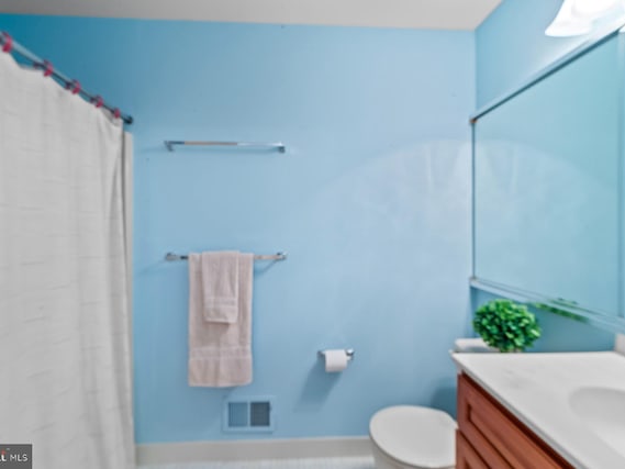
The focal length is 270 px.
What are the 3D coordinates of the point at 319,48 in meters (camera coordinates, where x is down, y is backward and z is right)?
(-1.00, -1.46, 0.03)

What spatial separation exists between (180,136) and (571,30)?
172 cm

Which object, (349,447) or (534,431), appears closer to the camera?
(534,431)

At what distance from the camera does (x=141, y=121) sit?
1.41 meters

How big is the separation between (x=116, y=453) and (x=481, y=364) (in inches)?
59.4

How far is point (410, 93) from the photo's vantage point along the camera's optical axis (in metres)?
1.49

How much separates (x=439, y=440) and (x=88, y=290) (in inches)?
62.5

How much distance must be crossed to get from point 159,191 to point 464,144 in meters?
1.68

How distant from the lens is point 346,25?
4.78 feet

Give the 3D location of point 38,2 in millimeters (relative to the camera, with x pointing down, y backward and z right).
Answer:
(-1138, -1296, -1346)

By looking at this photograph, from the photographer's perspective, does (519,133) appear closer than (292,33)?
Yes

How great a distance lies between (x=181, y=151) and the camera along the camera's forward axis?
1416mm

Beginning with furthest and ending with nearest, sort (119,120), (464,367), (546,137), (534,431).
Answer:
(119,120)
(546,137)
(464,367)
(534,431)

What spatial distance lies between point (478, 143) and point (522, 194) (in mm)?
423

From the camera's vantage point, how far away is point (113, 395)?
1.15m

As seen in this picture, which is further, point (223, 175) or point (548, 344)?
point (223, 175)

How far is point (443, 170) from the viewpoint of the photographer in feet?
4.93

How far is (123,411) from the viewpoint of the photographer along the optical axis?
4.13 ft

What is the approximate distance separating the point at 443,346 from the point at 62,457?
67.9 inches

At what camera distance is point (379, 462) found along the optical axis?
1.11 m

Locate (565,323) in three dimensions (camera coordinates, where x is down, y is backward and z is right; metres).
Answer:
(0.34, -1.05, 0.97)

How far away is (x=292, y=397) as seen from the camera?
147 centimetres

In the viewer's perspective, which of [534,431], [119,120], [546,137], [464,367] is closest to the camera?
[534,431]
